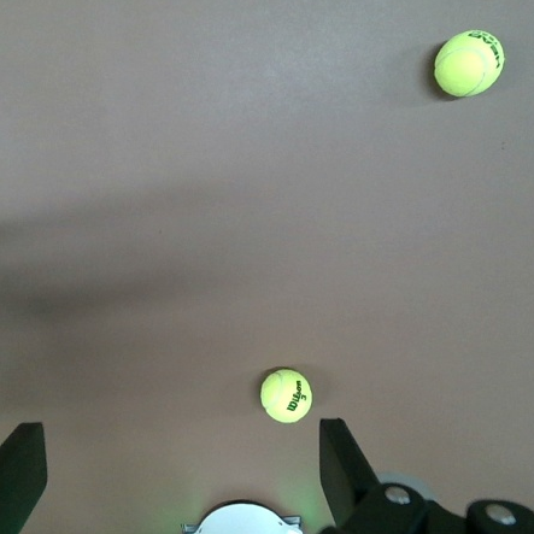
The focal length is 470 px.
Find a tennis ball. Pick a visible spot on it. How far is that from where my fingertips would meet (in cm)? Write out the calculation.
Where the fingertips would meet: at (183, 427), depth ~ 16.4 cm
Tennis ball: at (469, 62), depth ~ 48.1 cm
Ahead = object depth - fingertip depth = 48.1 - 16.4 = 31.7 cm
Right of the fingertips ~ 27.7 cm
Down from the fingertips ~ -26.3 cm
Straight-line distance = sqrt(ahead**2 + right**2 + down**2) = sqrt(31.7**2 + 27.7**2 + (-26.3)**2) = 49.6 cm
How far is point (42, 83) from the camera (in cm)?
55.1
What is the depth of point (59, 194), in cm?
58.9
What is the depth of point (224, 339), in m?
0.639
